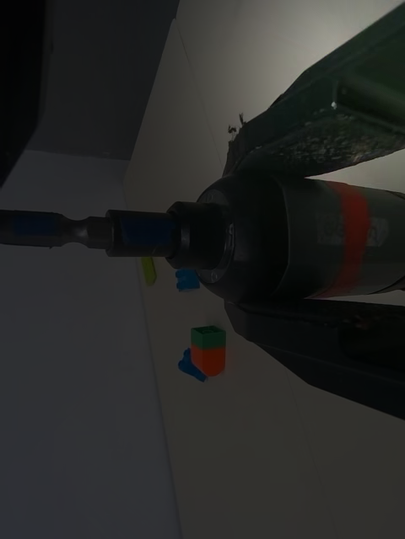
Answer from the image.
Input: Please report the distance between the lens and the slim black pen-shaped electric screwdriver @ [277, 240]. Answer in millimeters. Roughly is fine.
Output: about 73 mm
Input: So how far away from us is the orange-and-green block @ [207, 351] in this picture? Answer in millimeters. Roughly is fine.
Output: about 369 mm
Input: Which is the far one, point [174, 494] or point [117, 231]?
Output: point [174, 494]
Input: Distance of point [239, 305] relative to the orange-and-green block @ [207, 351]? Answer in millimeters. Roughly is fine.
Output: about 297 mm
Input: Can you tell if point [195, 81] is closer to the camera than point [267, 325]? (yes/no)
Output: no
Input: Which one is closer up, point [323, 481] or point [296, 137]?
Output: point [296, 137]
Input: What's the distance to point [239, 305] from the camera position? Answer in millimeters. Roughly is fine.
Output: about 84 mm
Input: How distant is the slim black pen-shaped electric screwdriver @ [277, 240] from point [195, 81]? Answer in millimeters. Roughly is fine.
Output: about 424 mm
